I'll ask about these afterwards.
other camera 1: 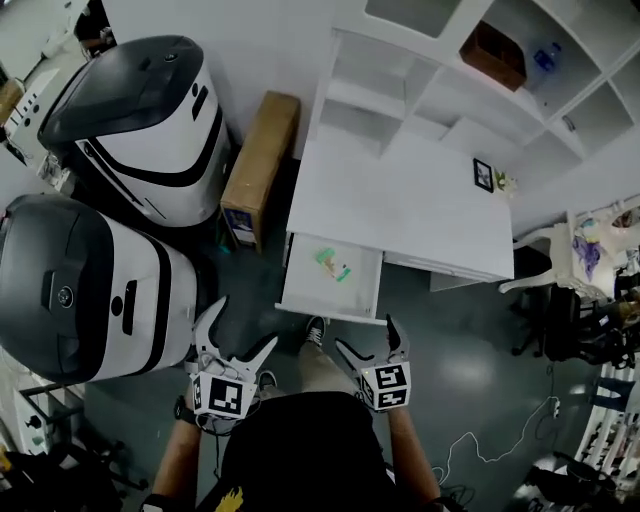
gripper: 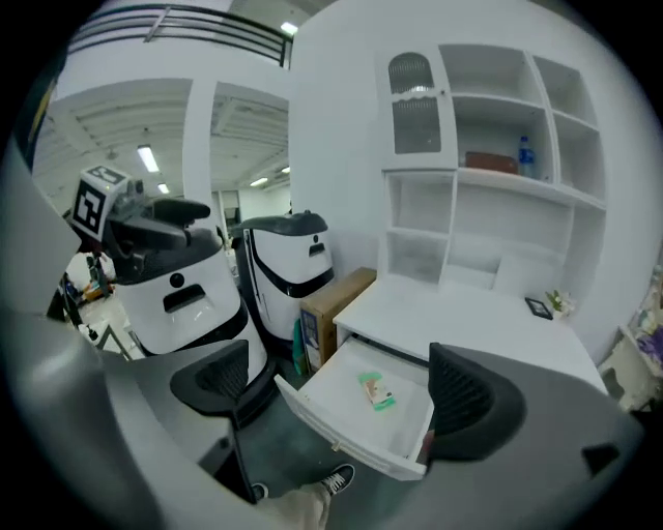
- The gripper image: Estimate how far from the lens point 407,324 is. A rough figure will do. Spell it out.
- nineteen inches
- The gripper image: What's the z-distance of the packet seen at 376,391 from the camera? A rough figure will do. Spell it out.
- seventeen inches
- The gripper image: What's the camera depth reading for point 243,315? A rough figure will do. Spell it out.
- thirty inches
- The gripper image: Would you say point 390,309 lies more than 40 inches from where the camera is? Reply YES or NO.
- NO
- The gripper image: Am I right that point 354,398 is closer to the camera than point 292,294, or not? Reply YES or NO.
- YES
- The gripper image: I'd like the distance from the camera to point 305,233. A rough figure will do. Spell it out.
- thirty-nine inches
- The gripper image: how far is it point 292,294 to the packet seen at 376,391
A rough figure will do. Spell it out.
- thirty inches
